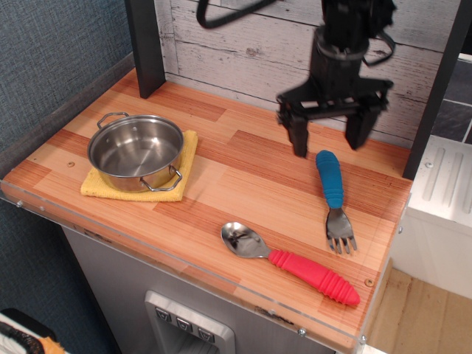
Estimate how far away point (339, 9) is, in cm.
33.1
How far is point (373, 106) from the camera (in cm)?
39.7
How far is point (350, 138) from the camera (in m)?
0.44
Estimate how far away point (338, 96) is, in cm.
38.2
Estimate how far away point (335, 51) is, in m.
0.35
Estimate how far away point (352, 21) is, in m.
0.33
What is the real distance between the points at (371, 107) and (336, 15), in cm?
9.6
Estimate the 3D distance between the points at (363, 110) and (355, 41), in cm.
7.9
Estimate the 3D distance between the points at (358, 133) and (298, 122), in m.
0.07
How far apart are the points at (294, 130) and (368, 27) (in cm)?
10.5
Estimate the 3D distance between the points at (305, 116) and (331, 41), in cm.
6.9
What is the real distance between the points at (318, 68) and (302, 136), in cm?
6.1
